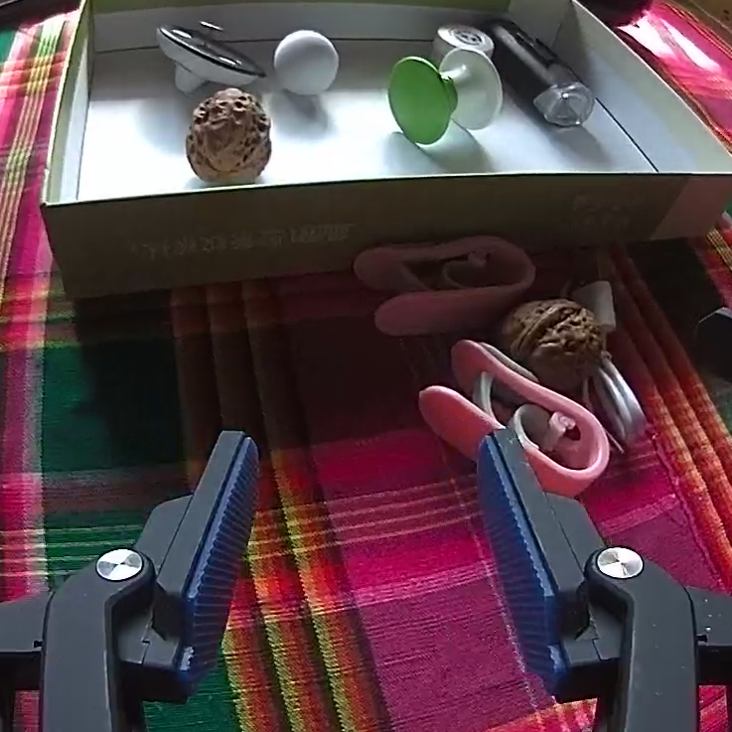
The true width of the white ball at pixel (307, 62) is 2.5 centimetres.
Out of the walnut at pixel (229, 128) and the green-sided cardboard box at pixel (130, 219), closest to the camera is the green-sided cardboard box.
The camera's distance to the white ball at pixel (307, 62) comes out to 22.6 centimetres.
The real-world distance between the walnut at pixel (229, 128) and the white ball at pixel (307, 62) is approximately 6.6 centimetres.
